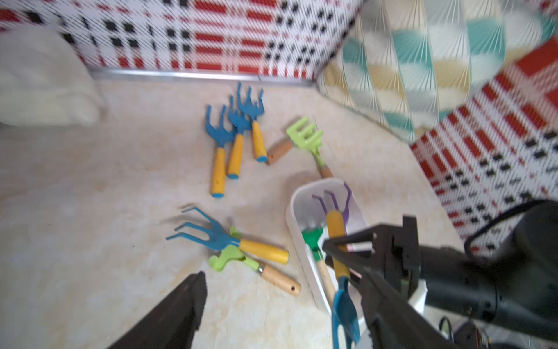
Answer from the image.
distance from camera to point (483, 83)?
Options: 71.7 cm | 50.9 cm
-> 50.9 cm
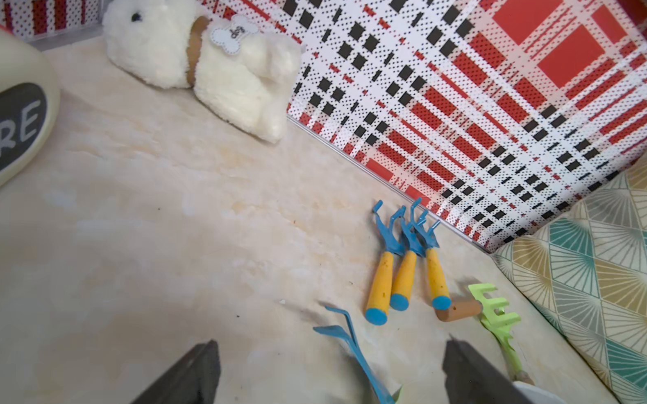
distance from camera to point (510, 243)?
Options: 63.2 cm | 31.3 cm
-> 63.2 cm
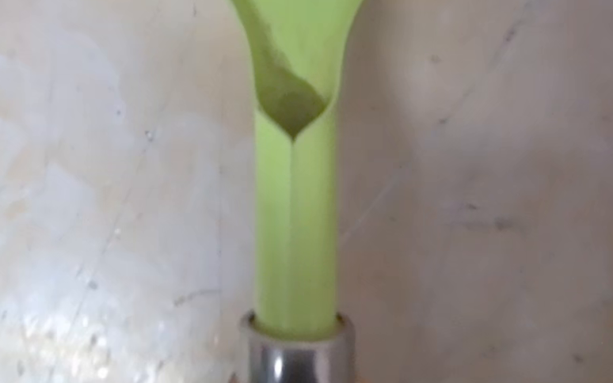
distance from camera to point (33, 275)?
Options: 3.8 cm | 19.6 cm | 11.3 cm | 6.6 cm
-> 11.3 cm
